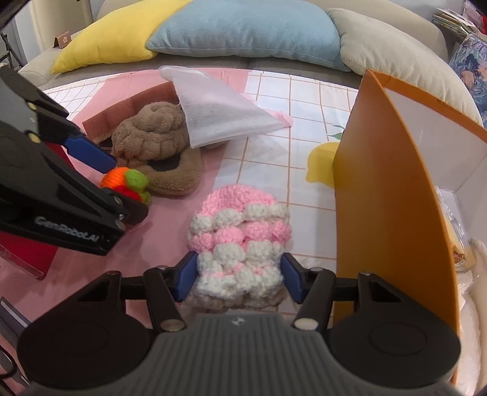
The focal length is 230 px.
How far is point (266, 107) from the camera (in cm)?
29.6
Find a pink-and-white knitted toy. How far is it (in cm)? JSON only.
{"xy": [239, 233], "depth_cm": 13.9}
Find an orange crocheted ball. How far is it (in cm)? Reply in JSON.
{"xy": [114, 179], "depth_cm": 16.0}
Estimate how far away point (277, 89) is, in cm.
32.4
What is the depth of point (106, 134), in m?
0.218
